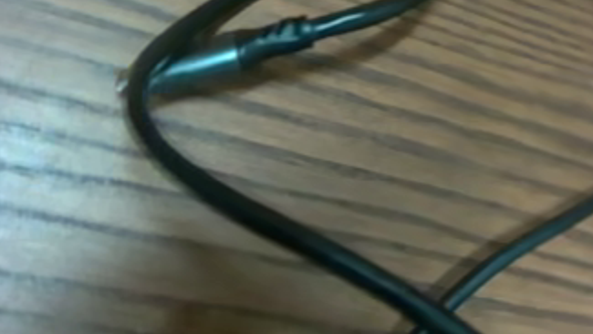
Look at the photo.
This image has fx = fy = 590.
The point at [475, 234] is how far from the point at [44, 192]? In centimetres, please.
Roughly 10.5 centimetres in a straight line.
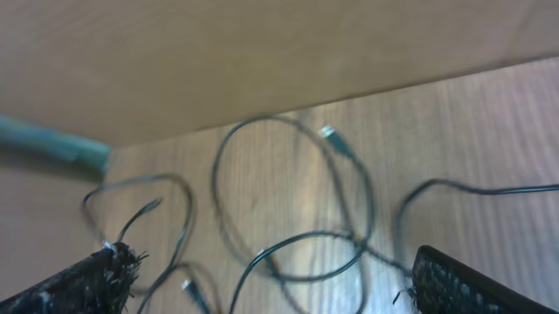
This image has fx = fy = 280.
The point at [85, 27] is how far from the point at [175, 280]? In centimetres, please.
Roughly 32.2 centimetres in a straight line.
